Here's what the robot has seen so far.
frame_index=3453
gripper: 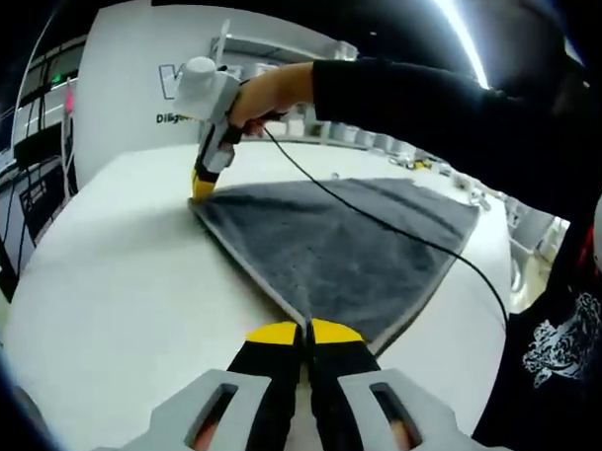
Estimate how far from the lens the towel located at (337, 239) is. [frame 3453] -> 23 cm
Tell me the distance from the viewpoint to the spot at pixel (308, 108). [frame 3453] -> 290 cm
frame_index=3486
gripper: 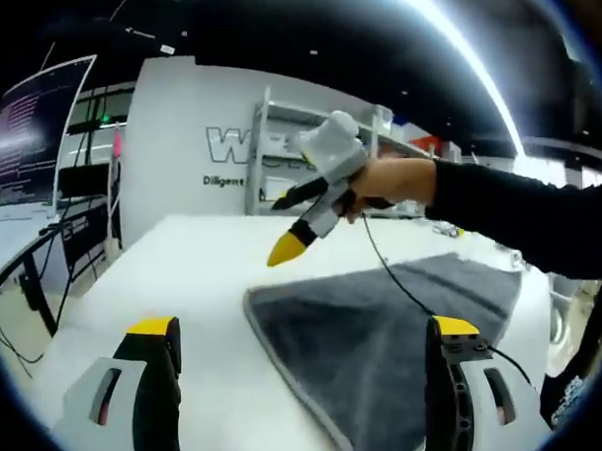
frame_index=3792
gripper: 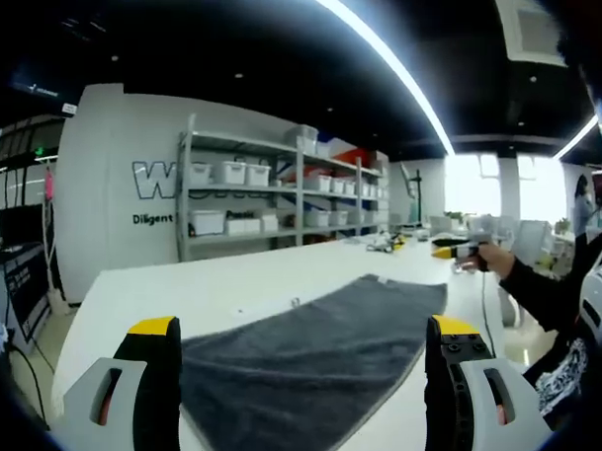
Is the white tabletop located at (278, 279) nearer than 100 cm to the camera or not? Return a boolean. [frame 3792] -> true
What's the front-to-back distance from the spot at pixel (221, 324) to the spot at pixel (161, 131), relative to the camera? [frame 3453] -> 178 cm
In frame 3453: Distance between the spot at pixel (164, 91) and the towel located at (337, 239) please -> 270 cm
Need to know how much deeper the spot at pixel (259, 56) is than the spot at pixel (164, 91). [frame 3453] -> 37 cm
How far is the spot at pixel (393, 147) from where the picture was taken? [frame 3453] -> 384 cm
